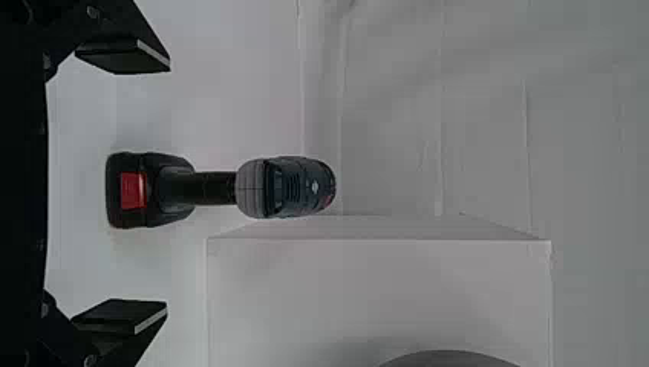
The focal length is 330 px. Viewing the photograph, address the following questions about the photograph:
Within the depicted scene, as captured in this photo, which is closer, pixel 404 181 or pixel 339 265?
pixel 339 265

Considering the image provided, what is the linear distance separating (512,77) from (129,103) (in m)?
0.957

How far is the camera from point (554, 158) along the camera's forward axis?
0.890m

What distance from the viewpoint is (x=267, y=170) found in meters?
0.225

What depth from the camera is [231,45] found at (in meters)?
0.525

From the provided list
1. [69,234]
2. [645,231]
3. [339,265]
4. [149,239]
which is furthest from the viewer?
[645,231]

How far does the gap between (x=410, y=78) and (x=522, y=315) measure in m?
0.744

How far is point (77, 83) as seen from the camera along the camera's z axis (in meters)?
0.249

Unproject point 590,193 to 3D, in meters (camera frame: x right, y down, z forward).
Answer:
(0.712, 0.020, 0.875)

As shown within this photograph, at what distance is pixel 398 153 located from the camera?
951 millimetres

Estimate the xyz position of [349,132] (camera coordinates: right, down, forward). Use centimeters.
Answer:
(7.6, -15.7, 97.0)

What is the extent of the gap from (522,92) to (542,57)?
0.109 meters

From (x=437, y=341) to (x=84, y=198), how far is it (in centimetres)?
37.7

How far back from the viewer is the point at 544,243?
0.358 metres

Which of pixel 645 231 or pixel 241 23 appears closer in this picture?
pixel 241 23

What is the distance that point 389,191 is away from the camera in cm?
95.2

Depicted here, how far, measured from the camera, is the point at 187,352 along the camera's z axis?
0.377 metres

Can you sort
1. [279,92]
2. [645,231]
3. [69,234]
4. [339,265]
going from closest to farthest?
[69,234] < [339,265] < [279,92] < [645,231]

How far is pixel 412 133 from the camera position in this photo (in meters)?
0.947

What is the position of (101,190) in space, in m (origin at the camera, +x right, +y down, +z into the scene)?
(-0.182, 0.004, 0.268)

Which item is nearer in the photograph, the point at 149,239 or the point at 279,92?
the point at 149,239

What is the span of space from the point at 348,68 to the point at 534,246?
0.760 meters

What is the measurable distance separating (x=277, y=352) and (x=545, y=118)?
0.913 m
